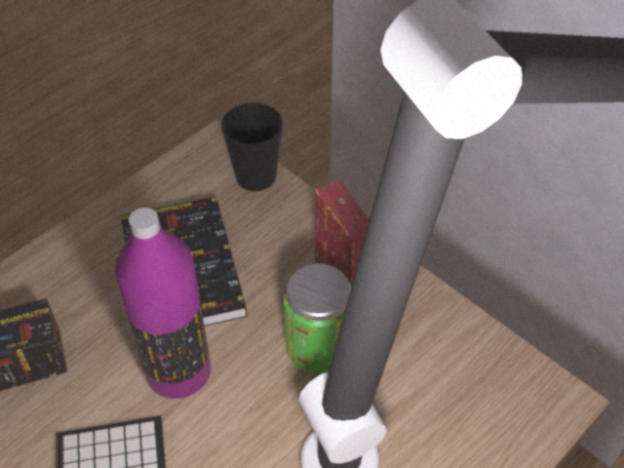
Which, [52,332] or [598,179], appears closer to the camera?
[52,332]

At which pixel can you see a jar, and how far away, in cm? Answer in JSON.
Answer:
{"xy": [314, 315], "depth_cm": 106.2}

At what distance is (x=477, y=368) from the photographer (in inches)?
46.09

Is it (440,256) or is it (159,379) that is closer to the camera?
(159,379)

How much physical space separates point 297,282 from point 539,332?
755 mm

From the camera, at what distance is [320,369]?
1.15m

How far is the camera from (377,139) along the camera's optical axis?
1.70m

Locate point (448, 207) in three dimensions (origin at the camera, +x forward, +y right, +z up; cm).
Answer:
(166.2, 25.8, 5.1)

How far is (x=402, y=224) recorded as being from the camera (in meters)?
0.71

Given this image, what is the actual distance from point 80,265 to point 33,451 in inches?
11.52

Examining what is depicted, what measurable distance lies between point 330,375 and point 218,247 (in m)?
0.42

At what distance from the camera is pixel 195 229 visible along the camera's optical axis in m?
1.30

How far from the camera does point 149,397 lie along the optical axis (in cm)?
114.4

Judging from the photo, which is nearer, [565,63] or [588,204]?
[565,63]

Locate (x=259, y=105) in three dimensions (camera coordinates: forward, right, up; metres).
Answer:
(1.333, -0.079, 0.195)

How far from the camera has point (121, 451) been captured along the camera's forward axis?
3.533 ft

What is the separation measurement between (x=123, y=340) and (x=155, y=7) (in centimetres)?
178.1

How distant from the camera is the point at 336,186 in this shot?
115.1 centimetres
